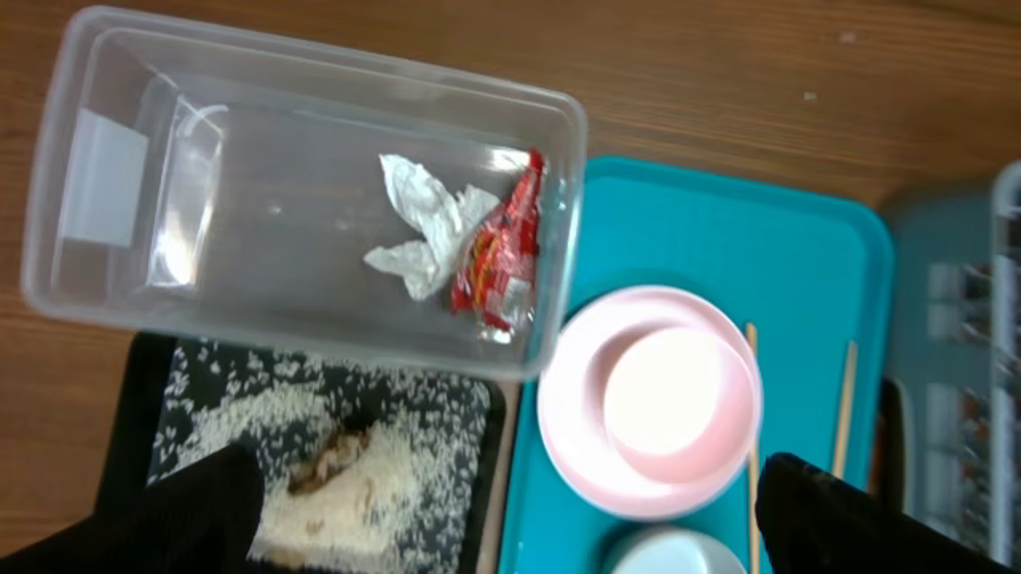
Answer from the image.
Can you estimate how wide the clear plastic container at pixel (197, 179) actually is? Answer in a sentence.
The true width of the clear plastic container at pixel (197, 179) is 0.189 m.

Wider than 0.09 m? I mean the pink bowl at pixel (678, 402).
yes

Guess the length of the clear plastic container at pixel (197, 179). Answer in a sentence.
Measured end to end, the clear plastic container at pixel (197, 179) is approximately 0.315 m.

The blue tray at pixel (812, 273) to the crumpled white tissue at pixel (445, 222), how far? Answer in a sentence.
The blue tray at pixel (812, 273) and the crumpled white tissue at pixel (445, 222) are 0.322 m apart.

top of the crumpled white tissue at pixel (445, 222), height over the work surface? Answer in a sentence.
Measured up from the work surface, the highest point of the crumpled white tissue at pixel (445, 222) is at 0.029 m.

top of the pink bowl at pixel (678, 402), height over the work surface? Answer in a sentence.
The top of the pink bowl at pixel (678, 402) is 0.050 m above the work surface.

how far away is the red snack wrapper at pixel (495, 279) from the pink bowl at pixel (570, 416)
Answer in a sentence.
The red snack wrapper at pixel (495, 279) lies at a distance from the pink bowl at pixel (570, 416) of about 0.130 m.

